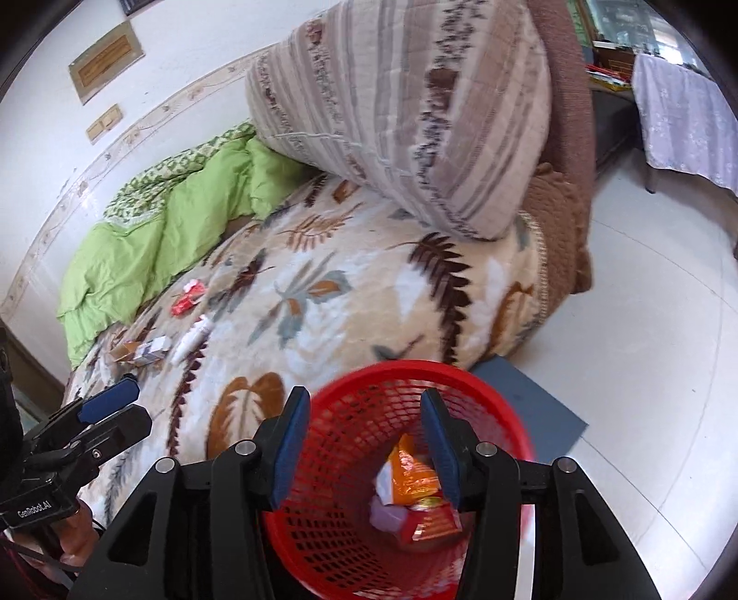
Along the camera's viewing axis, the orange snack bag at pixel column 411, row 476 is 26.3 cm out.
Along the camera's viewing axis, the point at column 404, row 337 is 28.9 cm out.
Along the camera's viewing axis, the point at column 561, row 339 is 60.5 cm out.
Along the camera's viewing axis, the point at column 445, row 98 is 18.1 cm out.
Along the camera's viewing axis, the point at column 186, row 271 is 70.5 cm out.
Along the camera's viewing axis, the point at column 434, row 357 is 30.3 cm out.
